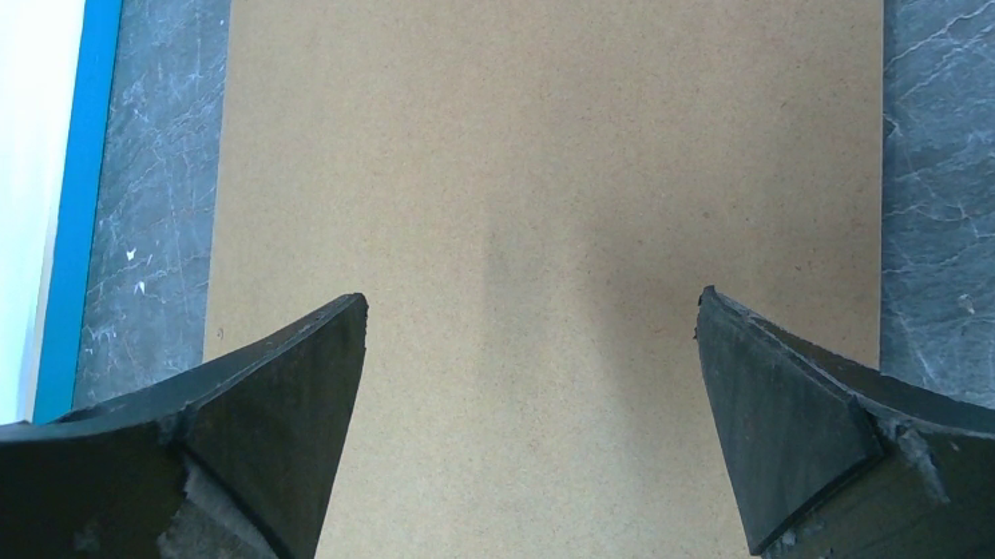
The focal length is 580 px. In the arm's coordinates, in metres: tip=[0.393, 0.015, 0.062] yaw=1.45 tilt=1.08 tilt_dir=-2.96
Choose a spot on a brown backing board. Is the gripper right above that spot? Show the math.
Brown backing board: pixel (553, 104)
Going straight down, the gripper lands at: (607, 305)
Offset right in the picture ≈ -0.020 m
Offset up in the picture ≈ 0.073 m
Picture right, in the arm's axes = (cos(yaw), sin(yaw)) = (cos(1.45), sin(1.45)) = (0.121, 0.993)
Picture up, in the arm's axes = (-sin(yaw), cos(yaw)) = (-0.993, 0.121)
Move = offset right · picture right + offset up · picture up = -0.020 · (0.121, 0.993) + 0.073 · (-0.993, 0.121) = (-0.075, -0.011) m
New position = tip + move = (0.393, 0.015) + (-0.075, -0.011) = (0.318, 0.004) m
Length of the move = √((-0.075)² + (-0.011)²) = 0.076 m
Lined up (within 0.02 m)? 0.076 ≥ 0.02, so no
